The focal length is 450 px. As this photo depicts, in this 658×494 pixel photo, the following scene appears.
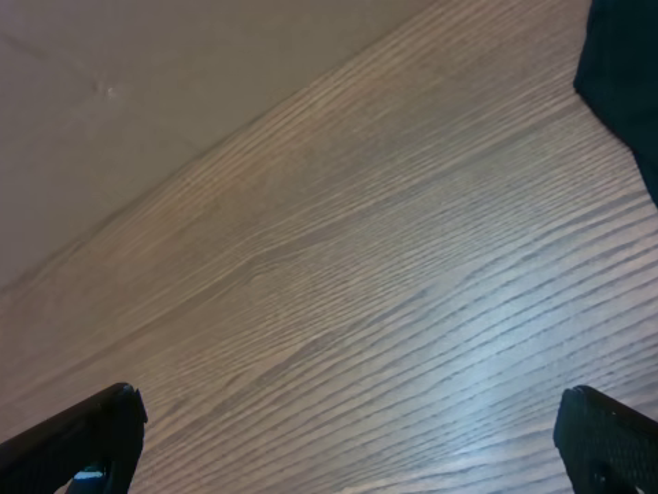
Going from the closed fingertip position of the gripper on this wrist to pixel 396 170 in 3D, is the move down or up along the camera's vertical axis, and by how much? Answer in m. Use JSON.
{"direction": "up", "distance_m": 0.103}

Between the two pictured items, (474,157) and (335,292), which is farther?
(335,292)

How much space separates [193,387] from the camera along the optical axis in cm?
44.3

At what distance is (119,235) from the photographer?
55.7 cm

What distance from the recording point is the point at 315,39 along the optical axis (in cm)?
42.4

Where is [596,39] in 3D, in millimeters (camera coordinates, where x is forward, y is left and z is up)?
(334, -209, 162)

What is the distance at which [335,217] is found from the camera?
41.7 cm

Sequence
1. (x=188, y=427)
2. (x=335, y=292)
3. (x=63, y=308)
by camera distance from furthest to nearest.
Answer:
(x=63, y=308)
(x=188, y=427)
(x=335, y=292)

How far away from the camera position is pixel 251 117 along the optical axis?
493 millimetres

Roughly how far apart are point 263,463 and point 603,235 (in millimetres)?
329

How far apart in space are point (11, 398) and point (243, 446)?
14.36 inches

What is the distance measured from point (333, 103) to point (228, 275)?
20.5 cm

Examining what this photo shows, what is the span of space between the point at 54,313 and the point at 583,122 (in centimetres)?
62.4

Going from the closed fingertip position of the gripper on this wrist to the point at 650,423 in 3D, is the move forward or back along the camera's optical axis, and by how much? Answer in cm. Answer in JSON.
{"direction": "back", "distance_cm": 2.4}

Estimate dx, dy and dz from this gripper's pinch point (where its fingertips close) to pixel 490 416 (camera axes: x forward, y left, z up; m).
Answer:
(0.217, -0.111, -0.086)

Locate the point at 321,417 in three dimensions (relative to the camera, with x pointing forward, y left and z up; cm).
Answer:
(37.2, 0.6, -14.2)

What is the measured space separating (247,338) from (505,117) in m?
0.30

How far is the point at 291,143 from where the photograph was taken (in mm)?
465

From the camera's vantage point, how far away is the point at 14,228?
1.755 feet

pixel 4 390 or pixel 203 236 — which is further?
pixel 4 390

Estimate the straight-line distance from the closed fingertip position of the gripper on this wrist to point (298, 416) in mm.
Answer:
310

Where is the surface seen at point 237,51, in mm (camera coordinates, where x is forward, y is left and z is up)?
(410, 83, 179)

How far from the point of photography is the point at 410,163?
394 millimetres

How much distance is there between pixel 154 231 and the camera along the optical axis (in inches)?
20.83

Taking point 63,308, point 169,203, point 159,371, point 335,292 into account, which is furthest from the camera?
point 63,308

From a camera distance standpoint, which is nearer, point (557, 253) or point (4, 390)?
point (557, 253)

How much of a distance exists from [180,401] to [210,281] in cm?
12.1
